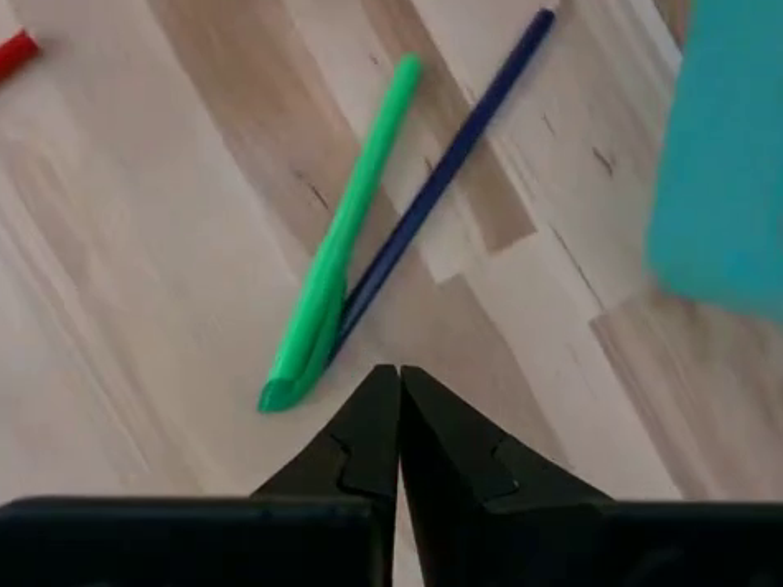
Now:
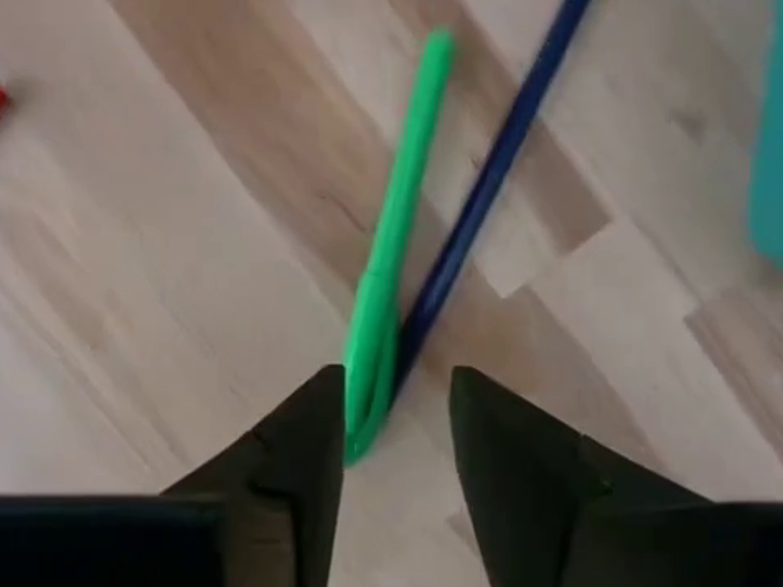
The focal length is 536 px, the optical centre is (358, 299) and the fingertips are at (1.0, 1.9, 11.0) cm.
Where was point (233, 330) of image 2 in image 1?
[201, 279]
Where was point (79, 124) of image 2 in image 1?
[95, 80]
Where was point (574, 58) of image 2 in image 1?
[517, 95]
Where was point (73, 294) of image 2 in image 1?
[62, 224]
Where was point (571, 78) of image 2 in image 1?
[513, 109]
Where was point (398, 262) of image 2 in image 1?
[352, 238]
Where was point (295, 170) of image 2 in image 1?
[277, 150]
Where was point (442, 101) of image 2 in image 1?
[406, 112]
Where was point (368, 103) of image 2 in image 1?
[345, 103]
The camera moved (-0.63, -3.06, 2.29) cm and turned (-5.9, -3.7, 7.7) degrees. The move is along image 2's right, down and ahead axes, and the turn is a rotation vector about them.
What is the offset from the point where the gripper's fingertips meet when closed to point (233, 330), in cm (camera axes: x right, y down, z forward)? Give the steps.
Match in image 1: (201, 279)
Lens distortion: small
Corrected for the turn = (201, 279) rotated by (5.9, 3.7, -7.7) degrees = (232, 243)
Disparity in y = 243 − 330 = -87 px
Pixels from centre = 243 − 299 = -56 px
Depth = (focal length × move down − pixels from centre × move ahead) ÷ disparity = (536 × (-3.06) − (-56) × 2.29) ÷ (-87) = (-1640.16 − (-128.24)) ÷ (-87) = -1511.92 ÷ (-87) = 17.4 cm
Right of the camera = (x − centre x) × depth ÷ focal length = (233 − 358) × 17.4 ÷ 536 = -4.1 cm
Down from the camera = (y − centre y) × depth ÷ focal length = (330 − 299) × 17.4 ÷ 536 = 1.0 cm
From the fingertips = (right, down, depth) − fingertips = (-4.1, 1.0, 17.4) − (1.0, 1.9, 11.0) = (-5.1, -0.9, 6.4) cm
Would the fingertips close on that exact spot? no
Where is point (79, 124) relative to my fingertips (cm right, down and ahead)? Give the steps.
Match in image 1: (95, 80)
Lens distortion: small
Corrected for the turn = (95, 80) rotated by (5.9, 3.7, -7.7) degrees = (95, 57)
Disparity in y = 57 − 124 = -67 px
Pixels from centre = 57 − 299 = -242 px
Depth = (focal length × move down − pixels from centre × move ahead) ÷ disparity = (536 × (-3.06) − (-242) × 2.29) ÷ (-67) = (-1640.16 − (-554.18)) ÷ (-67) = -1085.98 ÷ (-67) = 16.2 cm
Right of the camera = (x − centre x) × depth ÷ focal length = (79 − 358) × 16.2 ÷ 536 = -8.4 cm
Down from the camera = (y − centre y) × depth ÷ focal length = (124 − 299) × 16.2 ÷ 536 = -5.3 cm
From the fingertips = (right, down, depth) − fingertips = (-8.4, -5.3, 16.2) − (1.0, 1.9, 11.0) = (-9.4, -7.2, 5.2) cm
Would the fingertips close on that exact spot? no
